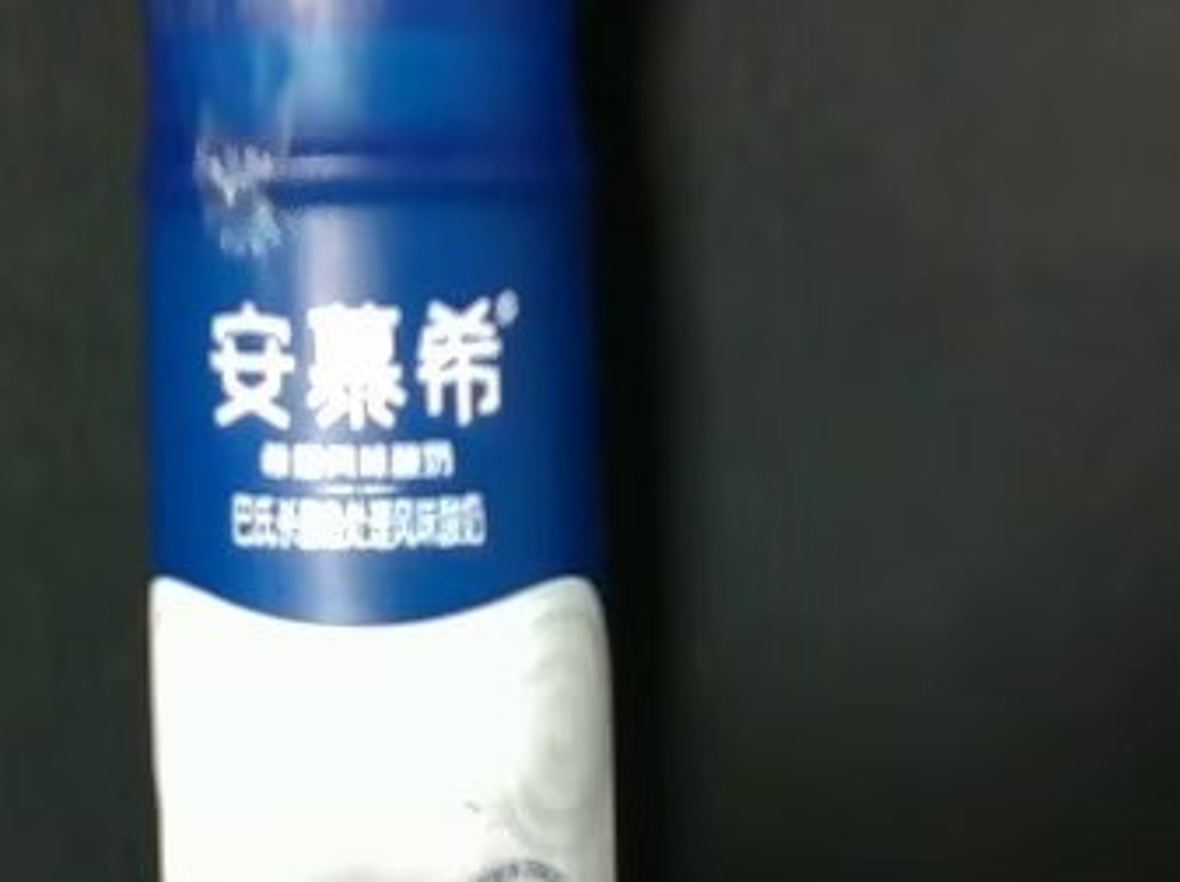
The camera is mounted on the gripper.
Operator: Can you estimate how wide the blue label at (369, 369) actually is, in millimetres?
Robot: I'd say 45 millimetres.
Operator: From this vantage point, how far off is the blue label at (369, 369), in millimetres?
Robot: I'd say 207 millimetres.
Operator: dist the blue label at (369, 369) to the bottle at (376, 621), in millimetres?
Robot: Somewhere around 25 millimetres.
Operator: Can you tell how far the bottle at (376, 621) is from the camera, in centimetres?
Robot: Depth: 21.0 centimetres.
